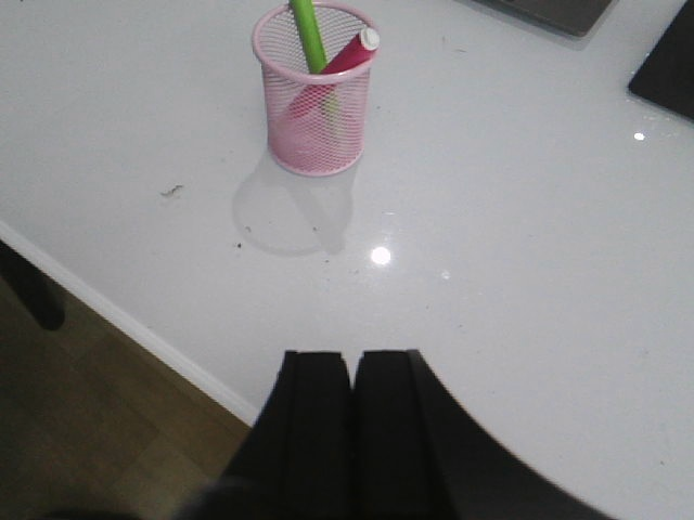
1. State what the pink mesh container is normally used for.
It is normally used for holding pens and other stationery.
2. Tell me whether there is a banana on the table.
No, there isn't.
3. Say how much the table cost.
I can't tell the table's price from the photo.
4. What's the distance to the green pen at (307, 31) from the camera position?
~386 mm.
